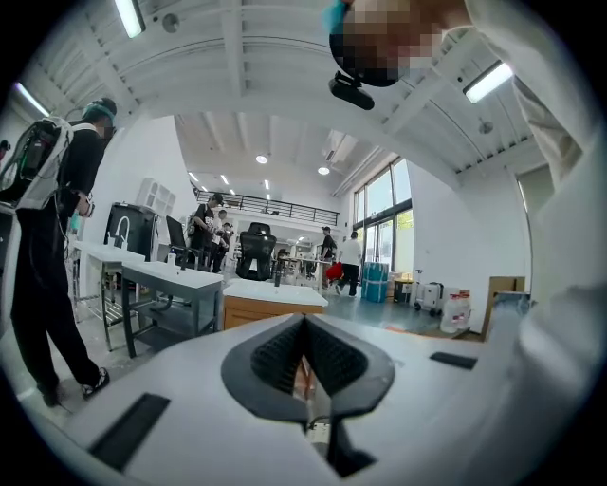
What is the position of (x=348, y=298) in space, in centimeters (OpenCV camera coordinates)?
(107.7, 132.3, 314.8)

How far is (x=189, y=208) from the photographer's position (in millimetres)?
3927

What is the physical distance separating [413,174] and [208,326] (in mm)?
4944

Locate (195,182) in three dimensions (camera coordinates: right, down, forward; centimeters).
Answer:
(-545.0, -304.9, 599.6)

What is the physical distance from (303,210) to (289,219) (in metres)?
0.772

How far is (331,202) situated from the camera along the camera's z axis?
22.253 ft

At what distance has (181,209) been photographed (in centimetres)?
344.8

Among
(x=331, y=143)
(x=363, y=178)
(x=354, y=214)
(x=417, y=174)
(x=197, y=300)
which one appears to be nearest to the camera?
(x=197, y=300)

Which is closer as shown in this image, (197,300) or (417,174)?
(197,300)

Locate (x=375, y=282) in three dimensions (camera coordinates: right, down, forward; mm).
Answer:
(1647, 913, 2989)

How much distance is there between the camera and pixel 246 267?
192.9 cm

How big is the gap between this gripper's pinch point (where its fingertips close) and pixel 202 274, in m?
1.230

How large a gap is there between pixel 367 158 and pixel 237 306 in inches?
235.82

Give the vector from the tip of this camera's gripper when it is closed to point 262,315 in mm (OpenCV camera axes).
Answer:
(-238, 364, 636)

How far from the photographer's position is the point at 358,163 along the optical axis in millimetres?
5219

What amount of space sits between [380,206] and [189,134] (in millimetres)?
8731

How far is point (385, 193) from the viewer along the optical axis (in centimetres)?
466.4

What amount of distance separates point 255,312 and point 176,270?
79.8cm

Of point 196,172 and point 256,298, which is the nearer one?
point 256,298

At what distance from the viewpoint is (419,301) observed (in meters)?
2.190

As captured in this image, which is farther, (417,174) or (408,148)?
(417,174)

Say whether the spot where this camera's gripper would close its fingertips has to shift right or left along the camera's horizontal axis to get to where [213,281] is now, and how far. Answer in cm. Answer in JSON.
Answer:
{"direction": "left", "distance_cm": 66.3}

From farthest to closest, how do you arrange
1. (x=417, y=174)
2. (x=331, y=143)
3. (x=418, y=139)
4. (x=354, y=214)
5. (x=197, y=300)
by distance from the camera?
(x=354, y=214), (x=331, y=143), (x=417, y=174), (x=418, y=139), (x=197, y=300)

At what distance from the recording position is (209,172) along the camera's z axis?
18.798 feet

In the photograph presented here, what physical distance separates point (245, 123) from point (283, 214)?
4123 millimetres

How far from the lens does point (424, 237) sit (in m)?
2.762

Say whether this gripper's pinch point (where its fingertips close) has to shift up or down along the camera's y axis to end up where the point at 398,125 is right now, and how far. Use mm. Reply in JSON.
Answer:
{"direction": "up", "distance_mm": 1507}
